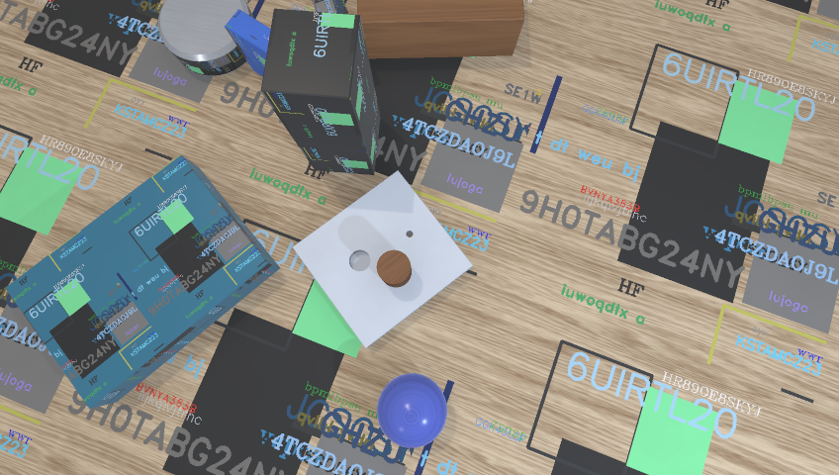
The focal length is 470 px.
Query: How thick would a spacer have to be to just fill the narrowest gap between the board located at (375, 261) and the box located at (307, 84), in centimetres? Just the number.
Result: 1.5
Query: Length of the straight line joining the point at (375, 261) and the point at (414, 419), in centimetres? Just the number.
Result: 13.4
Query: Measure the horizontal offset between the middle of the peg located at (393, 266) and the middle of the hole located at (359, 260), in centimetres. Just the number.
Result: 3.3
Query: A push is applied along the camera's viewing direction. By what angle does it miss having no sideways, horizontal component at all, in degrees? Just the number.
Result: 10
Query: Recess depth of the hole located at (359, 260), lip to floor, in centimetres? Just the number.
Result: 0.9
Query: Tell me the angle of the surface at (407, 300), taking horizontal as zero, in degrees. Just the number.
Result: 0
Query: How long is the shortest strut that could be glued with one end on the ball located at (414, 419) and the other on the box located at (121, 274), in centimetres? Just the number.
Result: 14.0
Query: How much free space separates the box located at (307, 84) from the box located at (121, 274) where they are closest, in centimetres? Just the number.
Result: 8.1
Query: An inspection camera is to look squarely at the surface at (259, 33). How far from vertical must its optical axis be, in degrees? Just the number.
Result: 0
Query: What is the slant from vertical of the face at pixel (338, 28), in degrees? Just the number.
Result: 90
